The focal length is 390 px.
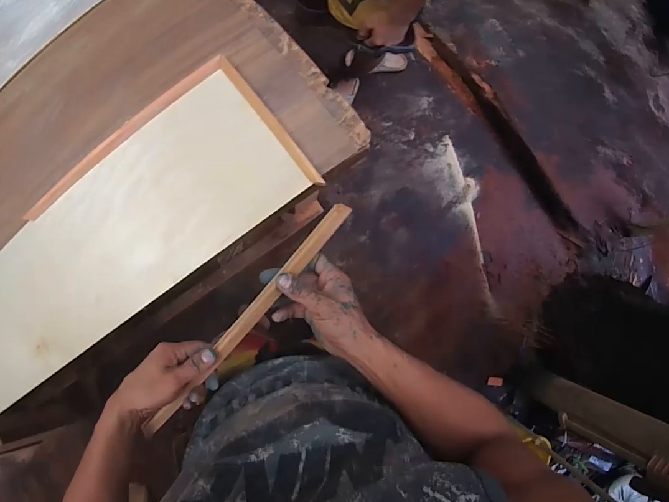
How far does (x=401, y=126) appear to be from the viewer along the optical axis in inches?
55.64

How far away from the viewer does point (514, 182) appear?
1.466m

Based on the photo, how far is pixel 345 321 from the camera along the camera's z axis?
0.420 meters

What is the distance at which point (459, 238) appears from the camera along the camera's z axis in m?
1.419

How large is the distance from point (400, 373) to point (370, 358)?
0.040m

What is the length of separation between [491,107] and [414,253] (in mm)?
753

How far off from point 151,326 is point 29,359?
64.2 centimetres

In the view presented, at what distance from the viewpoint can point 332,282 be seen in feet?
1.479

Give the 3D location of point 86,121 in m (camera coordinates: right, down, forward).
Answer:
(-0.370, -0.199, 0.470)

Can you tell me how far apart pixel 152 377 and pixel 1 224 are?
1.266ft

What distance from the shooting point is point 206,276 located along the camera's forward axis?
1139 mm

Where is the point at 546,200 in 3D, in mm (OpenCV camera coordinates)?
(917, -194, 1449)

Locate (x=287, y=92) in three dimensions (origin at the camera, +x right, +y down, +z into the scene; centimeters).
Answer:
(-6.1, -22.2, 50.7)

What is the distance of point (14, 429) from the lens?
0.915 metres

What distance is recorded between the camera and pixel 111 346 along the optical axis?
1.072 metres

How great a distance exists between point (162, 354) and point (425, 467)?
30.9 cm

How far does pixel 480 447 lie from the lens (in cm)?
35.4
